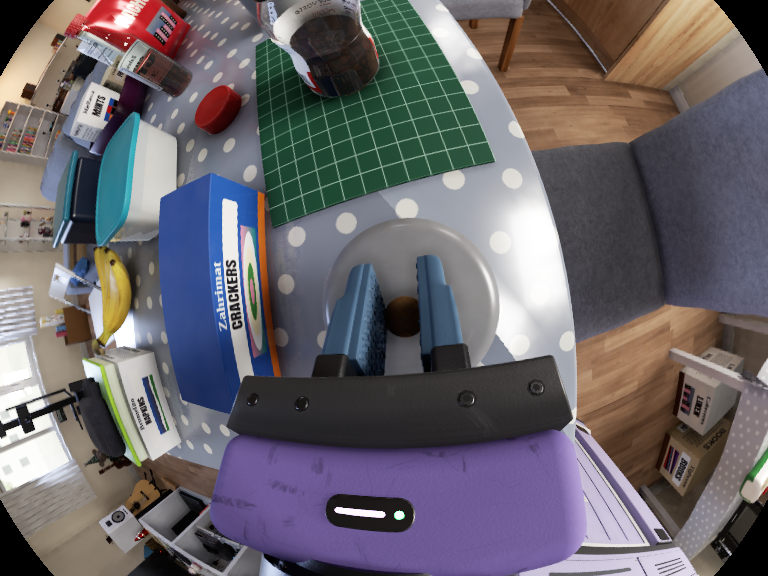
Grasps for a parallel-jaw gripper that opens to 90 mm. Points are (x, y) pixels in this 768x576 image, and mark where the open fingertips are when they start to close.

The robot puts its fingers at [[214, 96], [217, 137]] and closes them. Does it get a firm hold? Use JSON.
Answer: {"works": true}

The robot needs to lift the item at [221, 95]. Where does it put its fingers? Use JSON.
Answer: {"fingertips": [[202, 137], [240, 85]]}

